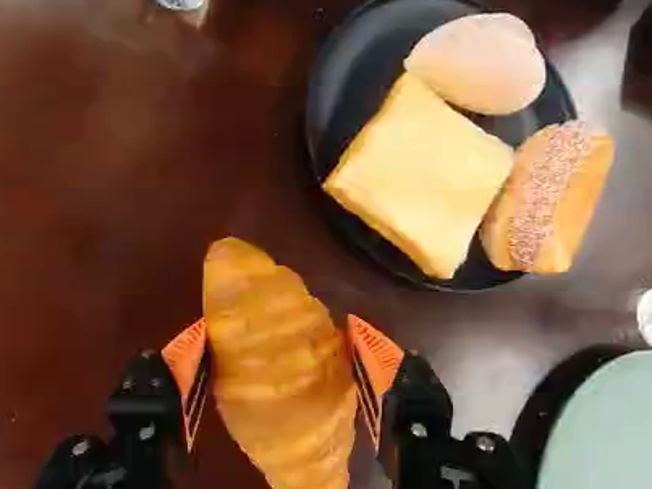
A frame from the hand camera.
d(the empty pale green plate at (649, 484), the black plate at (334, 112)) = 421 millimeters
d(the point at (253, 452), the croissant at (290, 394)) = 32 millimeters
d(the point at (93, 344), the point at (191, 131)) = 160 millimeters
d(the point at (630, 381), the point at (544, 384)) = 80 millimeters
d(the point at (424, 49), the point at (127, 33)) = 221 millimeters
